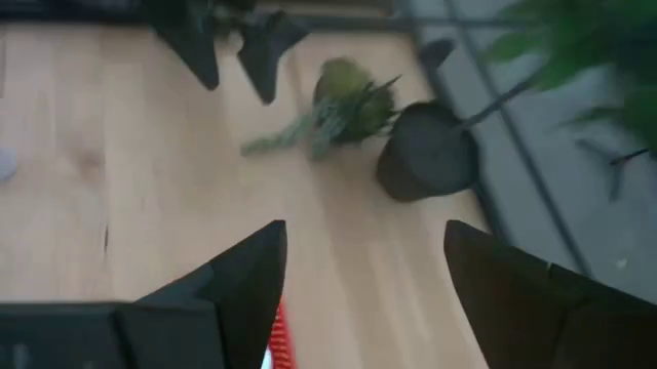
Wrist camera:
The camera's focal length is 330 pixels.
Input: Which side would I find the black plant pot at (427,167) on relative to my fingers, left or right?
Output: right
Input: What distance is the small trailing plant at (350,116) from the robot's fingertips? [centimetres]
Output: around 31.4 centimetres
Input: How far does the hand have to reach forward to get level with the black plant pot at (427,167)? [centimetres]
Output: around 27.6 centimetres
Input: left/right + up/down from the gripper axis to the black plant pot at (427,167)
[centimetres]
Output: 10.5 centimetres to the right / 6.2 centimetres down
